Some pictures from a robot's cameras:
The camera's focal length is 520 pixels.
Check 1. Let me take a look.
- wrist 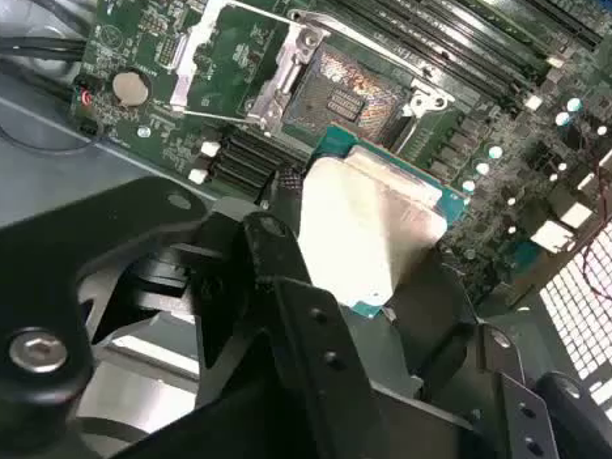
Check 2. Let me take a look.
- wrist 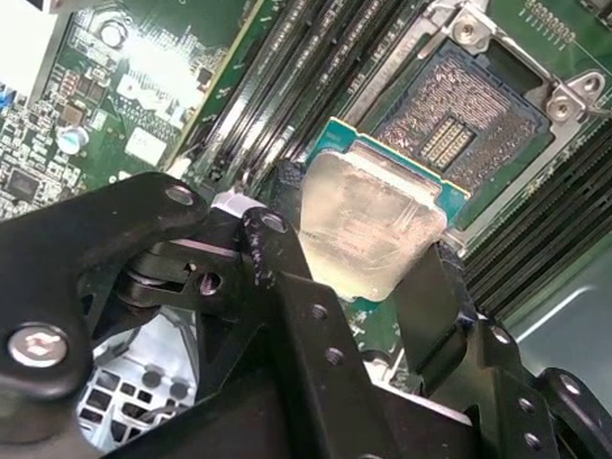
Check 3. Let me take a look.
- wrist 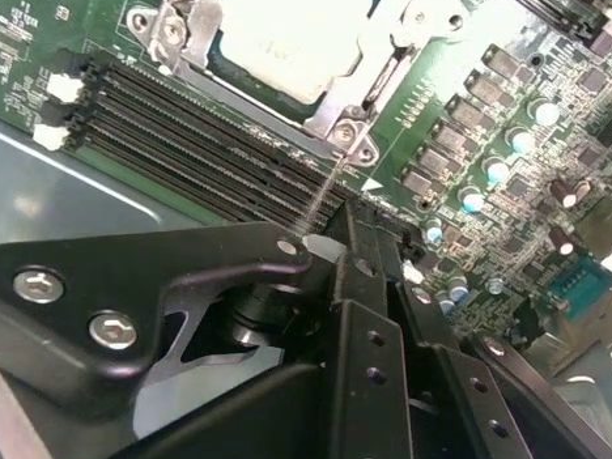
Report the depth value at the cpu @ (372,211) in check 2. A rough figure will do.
14 cm
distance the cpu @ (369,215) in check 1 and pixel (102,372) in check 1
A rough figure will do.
32 cm
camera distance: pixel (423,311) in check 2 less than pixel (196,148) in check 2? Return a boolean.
True
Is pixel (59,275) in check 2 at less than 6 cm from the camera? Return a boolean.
False
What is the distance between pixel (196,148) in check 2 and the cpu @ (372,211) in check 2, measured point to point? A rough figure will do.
8 cm
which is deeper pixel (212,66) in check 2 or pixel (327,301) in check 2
Pixel (212,66) in check 2
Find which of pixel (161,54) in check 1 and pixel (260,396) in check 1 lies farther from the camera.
Pixel (161,54) in check 1
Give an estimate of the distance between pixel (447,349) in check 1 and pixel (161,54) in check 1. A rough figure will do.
25 cm
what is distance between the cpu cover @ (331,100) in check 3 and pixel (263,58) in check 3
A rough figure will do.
3 cm
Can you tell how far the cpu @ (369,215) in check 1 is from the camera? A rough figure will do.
14 cm
